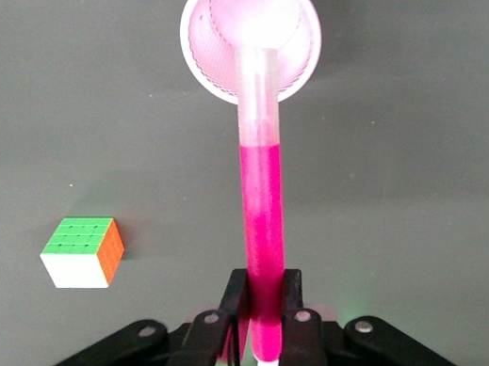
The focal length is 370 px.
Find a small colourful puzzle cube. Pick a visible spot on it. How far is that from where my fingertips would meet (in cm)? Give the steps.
Where the fingertips would meet: pixel (267, 306), depth ≈ 16.4 cm
Small colourful puzzle cube: pixel (81, 256), depth ≈ 40.2 cm
Ahead = object depth - fingertip depth = 40.2 - 16.4 = 23.8 cm
Right of the fingertips ≈ -22.1 cm
Down from the fingertips ≈ 3.5 cm
Total distance = √(ahead² + right² + down²) = √(23.8² + (-22.1)² + 3.5²) = 32.7 cm
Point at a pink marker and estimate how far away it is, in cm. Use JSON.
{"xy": [251, 28], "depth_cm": 32.2}
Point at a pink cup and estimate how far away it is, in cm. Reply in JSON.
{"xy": [252, 5], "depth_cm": 30.9}
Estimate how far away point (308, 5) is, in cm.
22.4
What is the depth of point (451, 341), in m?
0.65
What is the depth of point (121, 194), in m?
0.43
